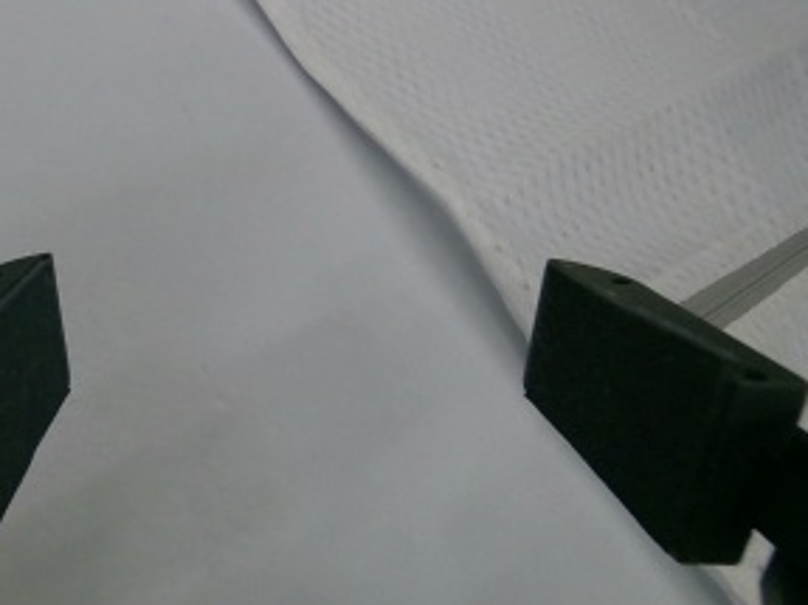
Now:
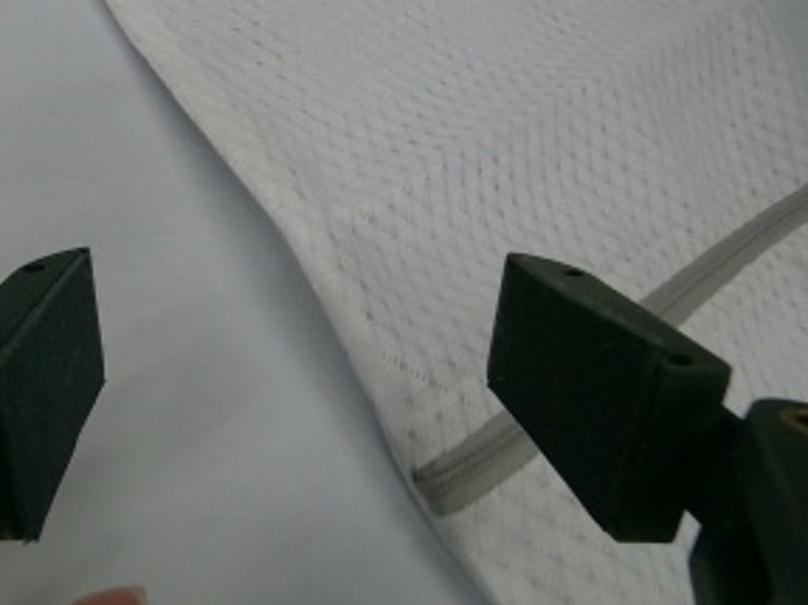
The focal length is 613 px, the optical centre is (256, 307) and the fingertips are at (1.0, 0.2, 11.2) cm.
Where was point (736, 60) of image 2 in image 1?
[797, 89]
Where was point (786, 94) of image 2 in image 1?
out of view
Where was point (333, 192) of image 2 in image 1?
[473, 181]
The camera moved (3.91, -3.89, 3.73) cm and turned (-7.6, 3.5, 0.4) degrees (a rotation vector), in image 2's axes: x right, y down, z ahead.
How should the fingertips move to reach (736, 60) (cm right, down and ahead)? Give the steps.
Match in image 1: (797, 89)
Lens distortion: small
Without the rotation = (797, 89) rotated by (7.6, -3.5, -0.4) degrees = (760, 3)
Shift in y = 3 - 60 = -57 px
Pixels from centre = 3 - 307 = -304 px
Depth = (focal length × move down - pixels from centre × move ahead) / shift = (613 × (-3.89) - (-304) × 3.73) / (-57) = (-2384.57 - (-1133.92)) / (-57) = -1250.65 / (-57) = 21.9 cm
Right of the camera ≈ 17.3 cm
Down from the camera ≈ -8.9 cm
From the fingertips = (right, down, depth) - fingertips = (17.3, -8.9, 21.9) - (1.0, 0.2, 11.2) = (16.3, -9.1, 10.7) cm
Between the fingers? no
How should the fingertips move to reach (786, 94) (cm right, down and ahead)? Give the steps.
Match in image 1: out of view, so can't triangulate
Depth by eye ≈ 22.4 cm
Right of the camera ≈ 19.6 cm
Down from the camera ≈ -7.9 cm
From the fingertips = (right, down, depth) - fingertips = (19.6, -7.9, 22.4) - (1.0, 0.2, 11.2) = (18.6, -8.1, 11.2) cm
Between the fingers? no
